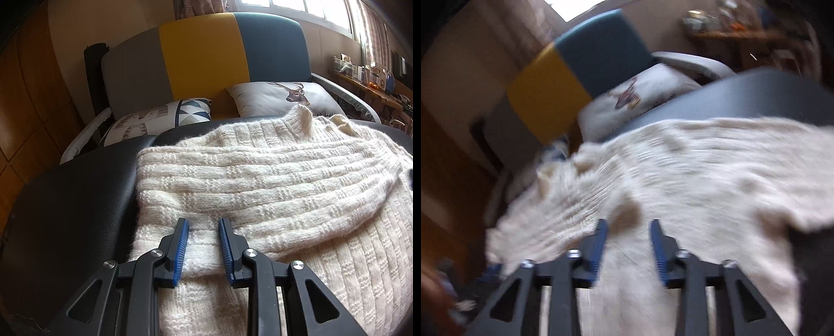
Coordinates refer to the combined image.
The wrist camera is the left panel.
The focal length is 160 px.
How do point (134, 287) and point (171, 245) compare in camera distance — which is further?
point (171, 245)

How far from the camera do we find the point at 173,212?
0.416ft

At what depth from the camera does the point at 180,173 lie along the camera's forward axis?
15.0 centimetres

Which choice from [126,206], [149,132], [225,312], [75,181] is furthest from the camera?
[149,132]

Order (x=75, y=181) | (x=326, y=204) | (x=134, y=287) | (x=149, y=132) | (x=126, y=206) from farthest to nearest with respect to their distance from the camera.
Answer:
(x=149, y=132) > (x=75, y=181) > (x=126, y=206) > (x=326, y=204) > (x=134, y=287)

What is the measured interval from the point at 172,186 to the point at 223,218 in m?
0.054

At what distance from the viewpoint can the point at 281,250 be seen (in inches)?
3.87

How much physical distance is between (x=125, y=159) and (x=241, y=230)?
0.770 ft

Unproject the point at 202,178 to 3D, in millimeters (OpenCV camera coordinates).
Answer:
(-1, -3, 146)

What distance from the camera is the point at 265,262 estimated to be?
0.071 metres

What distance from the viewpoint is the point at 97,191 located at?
0.721ft

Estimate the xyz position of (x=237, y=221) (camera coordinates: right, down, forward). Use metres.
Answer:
(0.026, 0.030, 0.120)

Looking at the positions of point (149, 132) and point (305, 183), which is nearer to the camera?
point (305, 183)

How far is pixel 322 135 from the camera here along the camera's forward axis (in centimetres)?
18.2

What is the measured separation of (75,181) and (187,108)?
1.533 ft

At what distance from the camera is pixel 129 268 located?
70 mm

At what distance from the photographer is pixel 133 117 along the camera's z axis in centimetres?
61.8

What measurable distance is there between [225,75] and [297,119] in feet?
1.957

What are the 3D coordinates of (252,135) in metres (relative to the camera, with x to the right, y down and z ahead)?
(0.061, -0.060, 0.194)

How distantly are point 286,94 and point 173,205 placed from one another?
62.9 centimetres

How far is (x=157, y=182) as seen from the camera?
14.3 cm

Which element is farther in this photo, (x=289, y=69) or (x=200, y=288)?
(x=289, y=69)

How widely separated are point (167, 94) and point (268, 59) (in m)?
0.535
